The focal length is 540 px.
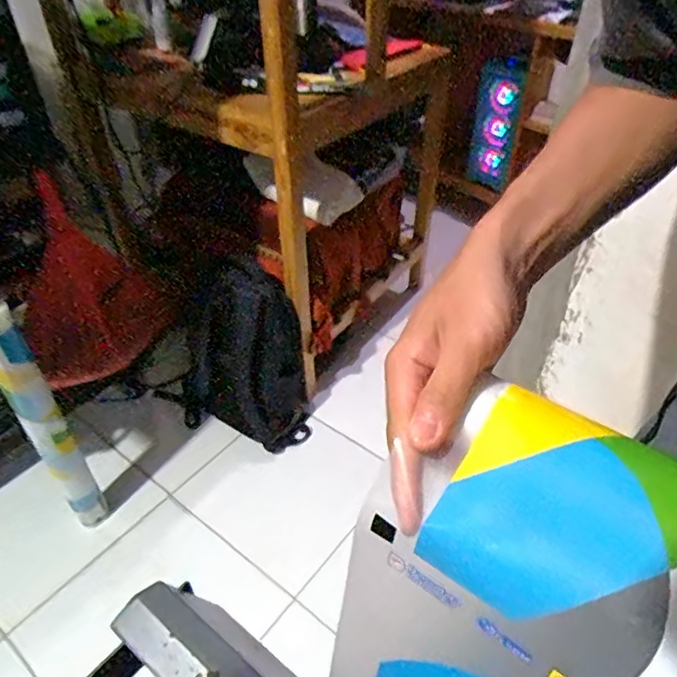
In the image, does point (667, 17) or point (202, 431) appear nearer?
point (667, 17)

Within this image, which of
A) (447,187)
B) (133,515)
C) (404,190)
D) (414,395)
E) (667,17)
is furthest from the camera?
(447,187)

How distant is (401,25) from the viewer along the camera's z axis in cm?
201.3

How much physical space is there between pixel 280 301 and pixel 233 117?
0.450 meters

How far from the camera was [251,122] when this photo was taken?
3.702ft

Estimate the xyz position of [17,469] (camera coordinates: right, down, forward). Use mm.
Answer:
(-737, 300, 1264)

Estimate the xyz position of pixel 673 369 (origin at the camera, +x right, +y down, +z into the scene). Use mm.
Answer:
(376, 35, 603)

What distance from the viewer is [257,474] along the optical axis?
1.314 m

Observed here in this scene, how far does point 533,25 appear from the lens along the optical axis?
193.3 centimetres

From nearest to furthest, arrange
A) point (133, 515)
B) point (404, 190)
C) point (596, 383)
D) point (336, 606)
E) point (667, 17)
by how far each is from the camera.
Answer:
point (667, 17), point (596, 383), point (336, 606), point (133, 515), point (404, 190)

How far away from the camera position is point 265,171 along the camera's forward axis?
1240mm

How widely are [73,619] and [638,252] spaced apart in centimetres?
113.8

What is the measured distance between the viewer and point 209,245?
1164mm

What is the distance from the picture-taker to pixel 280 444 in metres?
1.362

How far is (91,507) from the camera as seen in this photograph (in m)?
1.180

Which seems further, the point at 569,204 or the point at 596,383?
the point at 596,383

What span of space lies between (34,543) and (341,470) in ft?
2.321

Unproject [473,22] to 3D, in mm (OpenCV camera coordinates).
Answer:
(494, -1154, 1970)

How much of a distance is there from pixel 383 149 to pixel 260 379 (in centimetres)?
67.1

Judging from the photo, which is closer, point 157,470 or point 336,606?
point 336,606

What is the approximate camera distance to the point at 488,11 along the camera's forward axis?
1948mm

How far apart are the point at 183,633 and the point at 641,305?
0.557 meters

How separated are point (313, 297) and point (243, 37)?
57.8cm
